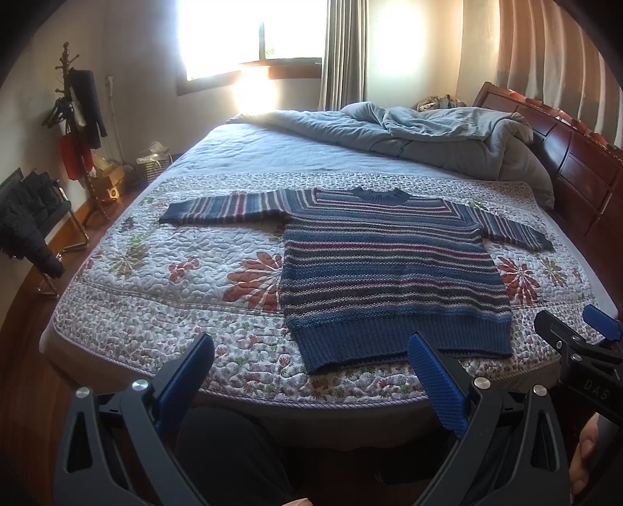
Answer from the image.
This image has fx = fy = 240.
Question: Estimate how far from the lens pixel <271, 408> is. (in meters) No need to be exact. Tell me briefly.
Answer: Along the camera's viewing axis, pixel <271, 408> is 0.30 meters out.

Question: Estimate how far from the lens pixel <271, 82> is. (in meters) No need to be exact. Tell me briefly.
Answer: Along the camera's viewing axis, pixel <271, 82> is 1.63 meters out.

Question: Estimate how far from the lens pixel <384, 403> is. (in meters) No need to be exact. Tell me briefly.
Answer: Along the camera's viewing axis, pixel <384, 403> is 0.30 meters out.

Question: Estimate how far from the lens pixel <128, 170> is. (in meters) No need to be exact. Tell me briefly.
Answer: Along the camera's viewing axis, pixel <128, 170> is 1.74 meters out.

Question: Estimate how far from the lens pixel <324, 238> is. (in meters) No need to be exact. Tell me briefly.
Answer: Along the camera's viewing axis, pixel <324, 238> is 0.54 meters out.

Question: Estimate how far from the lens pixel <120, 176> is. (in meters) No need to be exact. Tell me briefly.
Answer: Along the camera's viewing axis, pixel <120, 176> is 1.68 meters out.

